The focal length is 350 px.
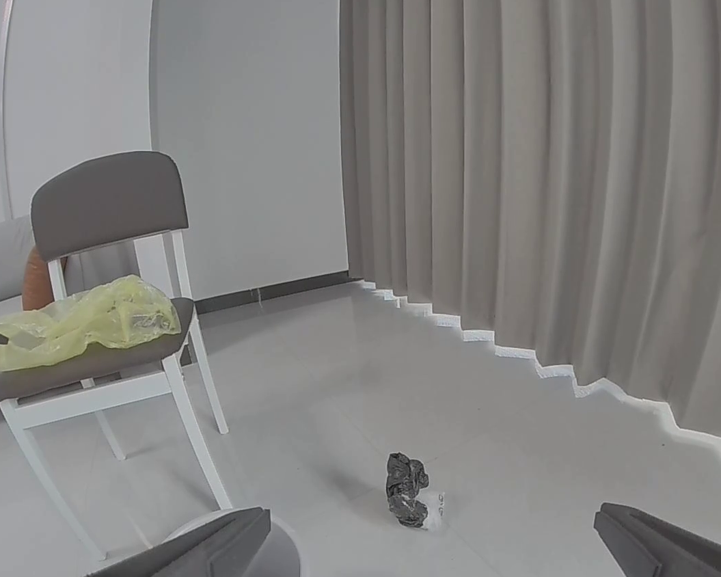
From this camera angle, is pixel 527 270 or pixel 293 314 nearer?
pixel 527 270

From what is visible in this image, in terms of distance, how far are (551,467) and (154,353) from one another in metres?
0.898

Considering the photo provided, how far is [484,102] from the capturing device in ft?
4.152

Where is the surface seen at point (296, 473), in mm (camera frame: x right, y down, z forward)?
(-178, 463, 834)

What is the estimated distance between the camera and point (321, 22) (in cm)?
216.4

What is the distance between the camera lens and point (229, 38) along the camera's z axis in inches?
77.44

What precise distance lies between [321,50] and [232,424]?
2.322 meters

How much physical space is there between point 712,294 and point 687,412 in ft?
1.137

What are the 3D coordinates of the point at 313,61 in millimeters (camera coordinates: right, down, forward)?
(-353, -1507, 2206)

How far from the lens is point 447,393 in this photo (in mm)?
1122

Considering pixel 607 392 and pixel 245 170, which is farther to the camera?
pixel 245 170

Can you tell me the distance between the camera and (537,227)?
46.38 inches

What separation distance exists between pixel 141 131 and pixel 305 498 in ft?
4.776

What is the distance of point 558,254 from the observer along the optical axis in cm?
104.8

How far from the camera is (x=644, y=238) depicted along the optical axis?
0.812 m

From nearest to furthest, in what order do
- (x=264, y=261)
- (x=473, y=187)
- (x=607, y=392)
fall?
1. (x=607, y=392)
2. (x=473, y=187)
3. (x=264, y=261)

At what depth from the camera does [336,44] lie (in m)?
2.238

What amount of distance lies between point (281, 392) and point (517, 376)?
0.854m

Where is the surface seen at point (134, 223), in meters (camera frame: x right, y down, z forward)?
(-0.551, -0.167, 0.810)

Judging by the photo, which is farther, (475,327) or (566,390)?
(475,327)

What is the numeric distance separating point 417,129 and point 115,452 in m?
1.766

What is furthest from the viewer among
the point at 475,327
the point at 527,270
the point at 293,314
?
the point at 293,314

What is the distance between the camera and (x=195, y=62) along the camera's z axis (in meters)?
1.932
